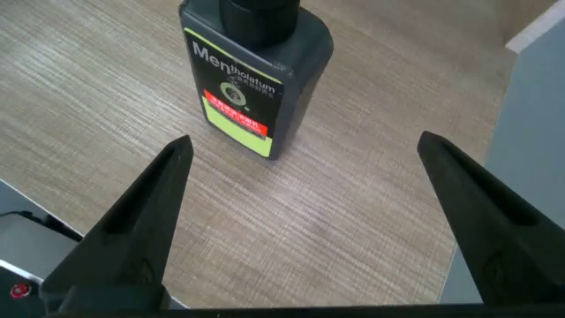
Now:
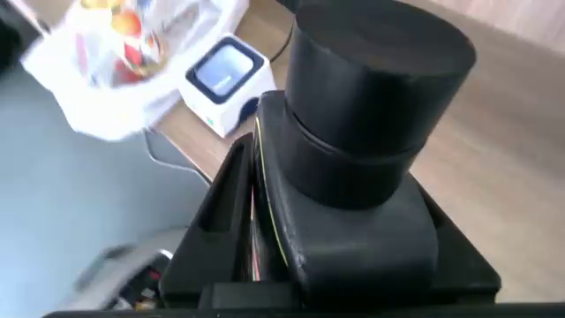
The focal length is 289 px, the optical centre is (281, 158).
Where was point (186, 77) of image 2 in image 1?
out of view
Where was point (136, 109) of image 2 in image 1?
out of view
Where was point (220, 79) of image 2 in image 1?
out of view
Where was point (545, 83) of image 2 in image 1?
out of view
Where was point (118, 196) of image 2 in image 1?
out of view
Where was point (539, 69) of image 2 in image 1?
out of view
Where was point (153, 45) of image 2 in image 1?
out of view
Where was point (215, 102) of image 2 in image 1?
out of view
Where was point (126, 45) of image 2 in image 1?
out of view
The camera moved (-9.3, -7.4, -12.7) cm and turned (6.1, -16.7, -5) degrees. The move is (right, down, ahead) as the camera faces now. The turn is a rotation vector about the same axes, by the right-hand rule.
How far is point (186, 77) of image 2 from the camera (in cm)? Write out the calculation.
Match in image 1: out of view, so can't triangulate
Depth by eye ≈ 40.8 cm
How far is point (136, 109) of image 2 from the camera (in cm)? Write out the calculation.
Match in image 1: out of view, so can't triangulate
Depth by eye ≈ 42.8 cm
